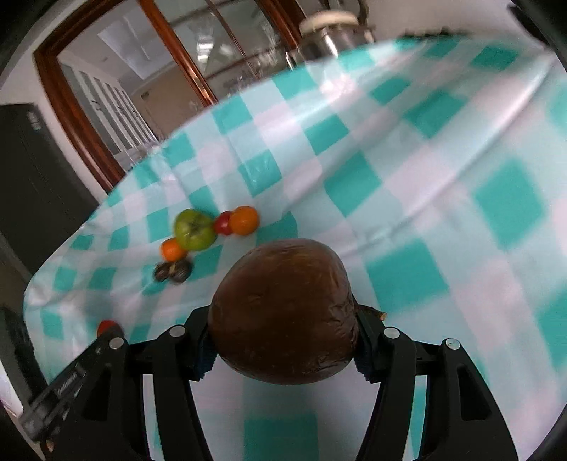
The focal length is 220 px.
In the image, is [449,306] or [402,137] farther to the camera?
[402,137]

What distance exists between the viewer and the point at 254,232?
0.962 ft

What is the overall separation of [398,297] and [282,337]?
11.4cm

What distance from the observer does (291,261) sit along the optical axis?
84mm

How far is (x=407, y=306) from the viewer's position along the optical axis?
0.444 feet

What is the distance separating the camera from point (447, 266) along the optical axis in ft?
0.45

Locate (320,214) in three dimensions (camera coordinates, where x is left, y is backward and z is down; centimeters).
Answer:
(-3.9, -23.5, -2.4)

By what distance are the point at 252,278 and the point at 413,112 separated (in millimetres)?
211

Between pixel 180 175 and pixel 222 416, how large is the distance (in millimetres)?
347

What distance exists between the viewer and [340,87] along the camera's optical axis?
27.0cm

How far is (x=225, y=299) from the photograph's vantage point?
8.2 centimetres

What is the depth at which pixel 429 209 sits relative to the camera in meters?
0.15

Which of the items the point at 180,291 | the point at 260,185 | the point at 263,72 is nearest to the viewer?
the point at 180,291

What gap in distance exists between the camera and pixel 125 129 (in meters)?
1.60

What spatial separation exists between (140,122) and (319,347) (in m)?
3.49

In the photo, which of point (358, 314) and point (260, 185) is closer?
point (358, 314)

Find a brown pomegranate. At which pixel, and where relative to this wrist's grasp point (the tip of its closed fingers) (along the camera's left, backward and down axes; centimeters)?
(284, 317), offset (0.1, 5.7, -0.8)

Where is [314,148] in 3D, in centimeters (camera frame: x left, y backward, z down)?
(-4.0, -28.3, -12.0)
